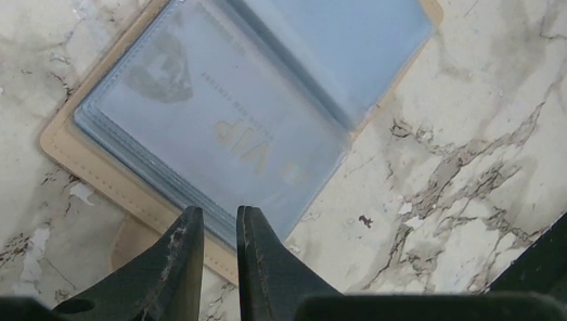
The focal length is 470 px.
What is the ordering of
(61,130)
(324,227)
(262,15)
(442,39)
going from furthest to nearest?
(442,39) → (324,227) → (262,15) → (61,130)

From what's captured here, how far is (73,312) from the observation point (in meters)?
0.069

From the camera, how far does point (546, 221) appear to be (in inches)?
12.28

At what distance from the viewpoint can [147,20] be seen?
159mm

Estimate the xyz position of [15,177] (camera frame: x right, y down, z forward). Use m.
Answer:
(-0.088, 0.005, 0.147)

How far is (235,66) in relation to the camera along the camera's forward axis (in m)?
0.170

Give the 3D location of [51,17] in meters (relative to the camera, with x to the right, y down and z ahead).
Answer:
(-0.075, -0.046, 0.145)

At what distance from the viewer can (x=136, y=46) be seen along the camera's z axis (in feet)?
0.496

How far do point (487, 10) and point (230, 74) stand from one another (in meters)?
0.157

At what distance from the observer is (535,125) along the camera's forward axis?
0.289 metres

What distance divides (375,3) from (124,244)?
141mm

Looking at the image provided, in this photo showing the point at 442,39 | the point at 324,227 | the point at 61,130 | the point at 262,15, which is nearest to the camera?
the point at 61,130

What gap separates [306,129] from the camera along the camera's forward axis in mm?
190

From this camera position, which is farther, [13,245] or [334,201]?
[334,201]

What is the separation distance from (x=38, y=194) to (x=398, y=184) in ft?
0.537

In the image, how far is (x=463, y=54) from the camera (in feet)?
0.811

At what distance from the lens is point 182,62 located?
15.9cm

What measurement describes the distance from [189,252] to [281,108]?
9.1 centimetres

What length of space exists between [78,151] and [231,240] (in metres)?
0.067

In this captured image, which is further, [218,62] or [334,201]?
[334,201]

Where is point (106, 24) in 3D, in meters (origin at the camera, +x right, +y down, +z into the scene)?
(-0.060, -0.046, 0.154)

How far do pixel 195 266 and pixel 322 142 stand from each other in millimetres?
97

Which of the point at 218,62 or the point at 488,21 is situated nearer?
the point at 218,62
